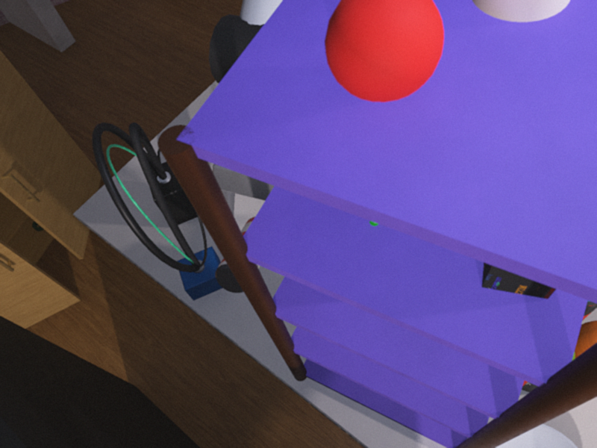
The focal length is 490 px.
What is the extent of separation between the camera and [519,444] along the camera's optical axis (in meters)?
0.669

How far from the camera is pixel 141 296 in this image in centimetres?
168.4

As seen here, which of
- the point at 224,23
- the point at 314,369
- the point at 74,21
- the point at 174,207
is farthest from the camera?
the point at 74,21

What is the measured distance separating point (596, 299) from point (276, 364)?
617mm

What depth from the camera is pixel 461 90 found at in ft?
0.883

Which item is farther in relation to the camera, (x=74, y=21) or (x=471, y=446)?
(x=74, y=21)

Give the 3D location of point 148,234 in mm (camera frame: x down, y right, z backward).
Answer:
(19, -285, -931)

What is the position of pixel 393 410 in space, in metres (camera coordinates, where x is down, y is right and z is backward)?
(0.270, 0.138, -0.708)

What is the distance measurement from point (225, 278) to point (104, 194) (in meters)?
0.437

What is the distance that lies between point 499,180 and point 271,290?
0.634m

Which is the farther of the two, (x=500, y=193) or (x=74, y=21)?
(x=74, y=21)

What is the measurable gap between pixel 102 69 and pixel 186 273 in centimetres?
185.1

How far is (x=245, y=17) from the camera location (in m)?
0.551

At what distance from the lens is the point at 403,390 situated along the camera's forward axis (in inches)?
23.15

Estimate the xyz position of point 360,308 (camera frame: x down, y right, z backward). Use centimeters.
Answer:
(6.3, 4.6, -36.8)

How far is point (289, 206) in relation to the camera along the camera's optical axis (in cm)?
41.1

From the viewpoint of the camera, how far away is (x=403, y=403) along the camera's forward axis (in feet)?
1.906

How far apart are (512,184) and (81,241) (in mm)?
1795

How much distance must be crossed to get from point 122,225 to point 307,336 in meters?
0.495

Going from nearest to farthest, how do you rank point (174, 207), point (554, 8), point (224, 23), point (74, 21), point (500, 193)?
1. point (500, 193)
2. point (554, 8)
3. point (224, 23)
4. point (174, 207)
5. point (74, 21)

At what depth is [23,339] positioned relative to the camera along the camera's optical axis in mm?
943

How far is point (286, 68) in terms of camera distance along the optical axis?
0.296 m
